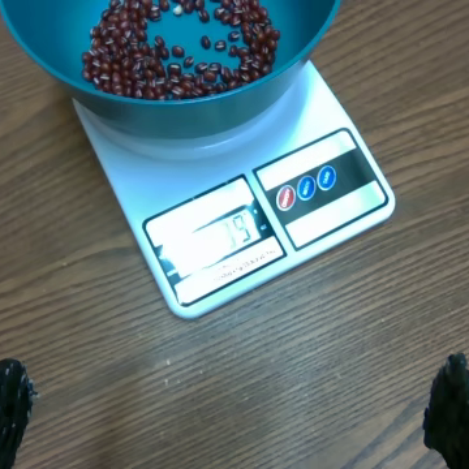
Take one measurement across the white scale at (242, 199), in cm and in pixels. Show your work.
Actual size ≈ 15.0 cm
Edge pixels: (126, 214), (341, 106)
Size in the image = sqrt((341 - 126)^2 + (214 - 106)^2) = 241 px
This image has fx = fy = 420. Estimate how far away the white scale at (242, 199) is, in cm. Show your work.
Depth = focal length * actual size / size in the image = 420 * 15.0 / 241 = 26.1 cm
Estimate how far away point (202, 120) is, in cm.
19.8
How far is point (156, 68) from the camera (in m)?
0.251
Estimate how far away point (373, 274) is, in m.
0.260
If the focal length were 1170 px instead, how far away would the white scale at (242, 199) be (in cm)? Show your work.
Depth = focal length * actual size / size in the image = 1170 * 15.0 / 241 = 72.8 cm
